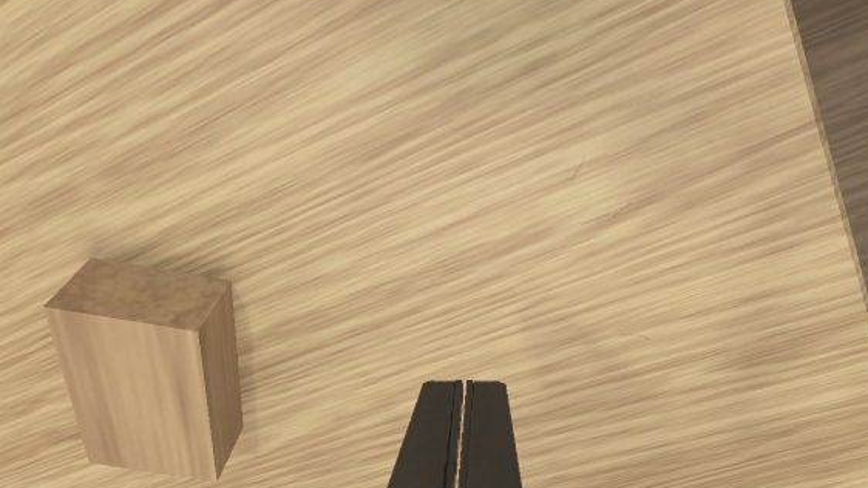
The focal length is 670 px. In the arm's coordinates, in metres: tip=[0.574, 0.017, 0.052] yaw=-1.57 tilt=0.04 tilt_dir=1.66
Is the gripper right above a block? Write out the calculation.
Block: pixel (150, 366)
Spot straight below the gripper: (489, 208)
Error right in the picture ≈ -0.106 m
Error up in the picture ≈ -0.046 m
Picture right, in the arm's axes = (cos(yaw), sin(yaw)) = (cos(-1.57), sin(-1.57)) = (0.001, -1.000)
Picture up, in the arm's axes = (-sin(yaw), cos(yaw)) = (1.000, 0.001)
Move = error right × picture right + error up × picture up = -0.106 × (0.001, -1.000) + (-0.046) × (1.000, 0.001) = (-0.046, 0.106) m
Target = tip + move = (0.574, 0.017) + (-0.046, 0.106) = (0.528, 0.123) m
Distance to move = √((-0.046)² + 0.106²) = 0.116 m
Lined up (within 0.02 m)? 0.116 ≥ 0.02, so no
